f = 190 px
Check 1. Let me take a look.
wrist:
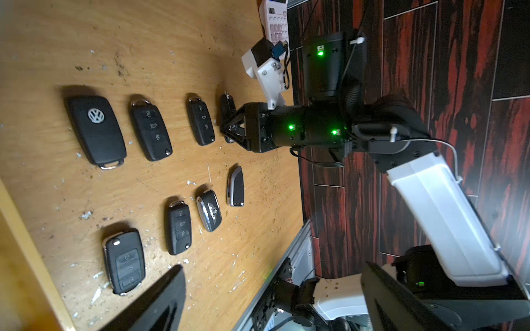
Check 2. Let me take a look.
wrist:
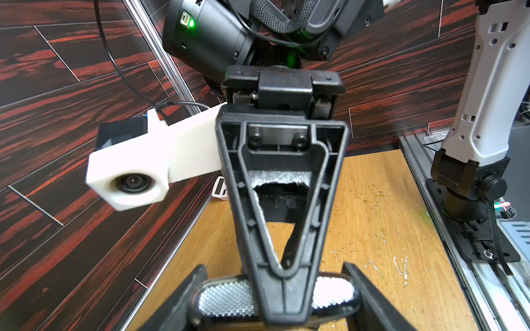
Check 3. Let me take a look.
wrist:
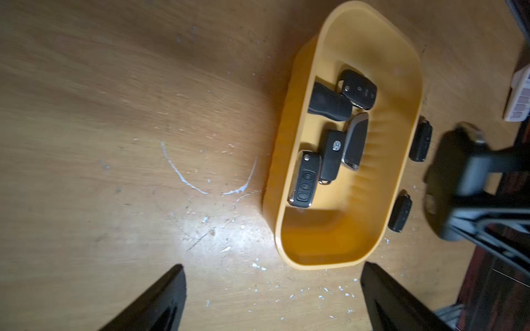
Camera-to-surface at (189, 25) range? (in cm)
17
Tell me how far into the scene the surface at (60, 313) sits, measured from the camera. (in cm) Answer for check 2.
39
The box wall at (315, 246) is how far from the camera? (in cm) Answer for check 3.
24
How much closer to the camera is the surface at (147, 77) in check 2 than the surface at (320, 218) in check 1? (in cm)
13
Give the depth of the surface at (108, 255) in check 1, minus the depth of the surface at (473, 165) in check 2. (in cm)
-10
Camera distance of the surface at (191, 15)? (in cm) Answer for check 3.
17
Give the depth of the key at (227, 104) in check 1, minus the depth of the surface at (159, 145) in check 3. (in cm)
17
